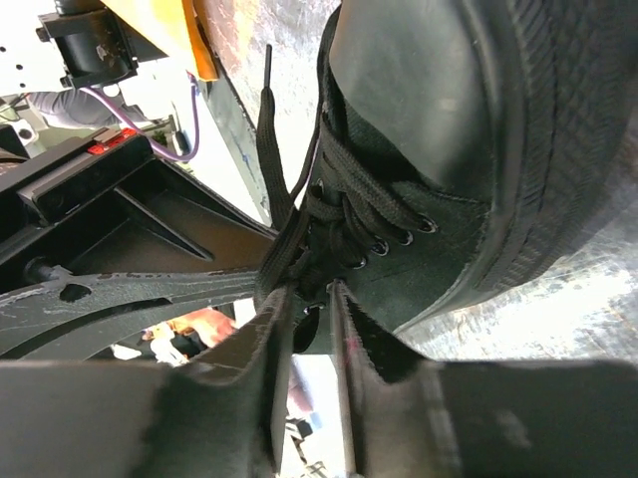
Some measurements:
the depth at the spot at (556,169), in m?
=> 0.077 metres
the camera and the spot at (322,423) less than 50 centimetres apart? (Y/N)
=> N
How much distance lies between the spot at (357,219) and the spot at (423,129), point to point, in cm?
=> 5.2 centimetres
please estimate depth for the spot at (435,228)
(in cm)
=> 10.8 centimetres
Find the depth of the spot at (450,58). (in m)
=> 0.072 metres
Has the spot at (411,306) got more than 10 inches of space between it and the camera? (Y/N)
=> N
